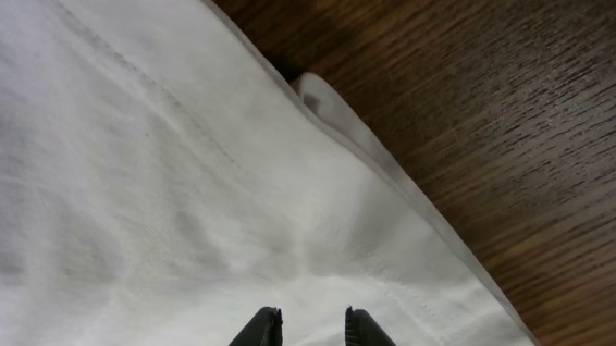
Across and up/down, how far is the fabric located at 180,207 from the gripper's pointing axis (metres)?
0.040 left / 0.023 up
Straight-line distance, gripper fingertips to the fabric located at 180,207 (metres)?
0.052
